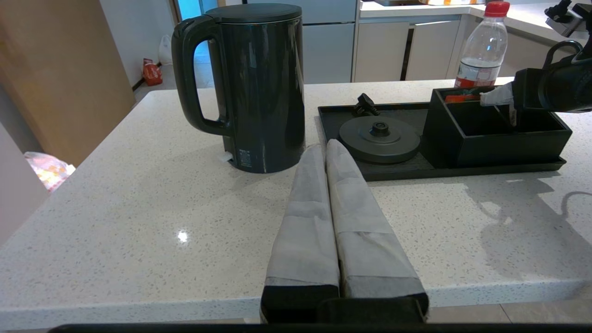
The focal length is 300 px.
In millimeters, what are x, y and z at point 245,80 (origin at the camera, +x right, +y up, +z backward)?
(-68, 122, -395)

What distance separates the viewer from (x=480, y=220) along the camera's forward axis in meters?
0.391

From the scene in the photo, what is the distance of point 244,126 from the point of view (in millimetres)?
434

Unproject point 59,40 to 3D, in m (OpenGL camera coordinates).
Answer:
(-1.501, 0.836, -1.872)

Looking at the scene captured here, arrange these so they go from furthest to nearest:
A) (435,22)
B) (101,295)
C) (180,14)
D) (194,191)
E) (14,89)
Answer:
(180,14), (435,22), (14,89), (194,191), (101,295)

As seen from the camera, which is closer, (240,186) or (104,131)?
(240,186)

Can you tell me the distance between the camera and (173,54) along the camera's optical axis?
35.3 centimetres

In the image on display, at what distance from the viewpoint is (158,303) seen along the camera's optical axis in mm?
310

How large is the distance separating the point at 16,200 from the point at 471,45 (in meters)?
1.908

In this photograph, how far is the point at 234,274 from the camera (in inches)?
13.15

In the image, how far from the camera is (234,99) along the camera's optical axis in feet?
1.360

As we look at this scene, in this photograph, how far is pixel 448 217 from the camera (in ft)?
1.302

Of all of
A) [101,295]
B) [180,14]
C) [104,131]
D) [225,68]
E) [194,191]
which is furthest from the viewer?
[180,14]

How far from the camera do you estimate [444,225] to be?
0.385m

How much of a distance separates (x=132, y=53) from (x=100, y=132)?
1.369 metres

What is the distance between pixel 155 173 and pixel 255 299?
28.7cm

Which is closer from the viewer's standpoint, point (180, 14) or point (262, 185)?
point (262, 185)

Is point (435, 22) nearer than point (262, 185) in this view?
No

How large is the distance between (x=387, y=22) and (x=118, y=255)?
1.923m

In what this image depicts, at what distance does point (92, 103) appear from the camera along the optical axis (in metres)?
2.144

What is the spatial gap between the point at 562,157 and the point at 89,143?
96.51 inches

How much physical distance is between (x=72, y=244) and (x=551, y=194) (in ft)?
2.140

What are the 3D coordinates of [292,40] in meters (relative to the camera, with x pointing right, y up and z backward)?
(-0.007, 0.172, -0.391)
